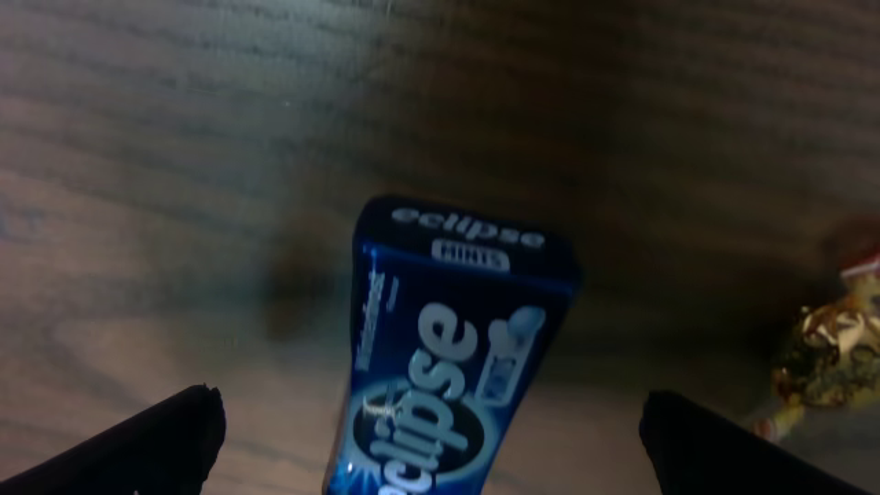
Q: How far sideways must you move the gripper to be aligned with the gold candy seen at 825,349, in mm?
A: 75 mm right.
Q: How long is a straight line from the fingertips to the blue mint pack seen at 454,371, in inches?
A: About 0.9 in.
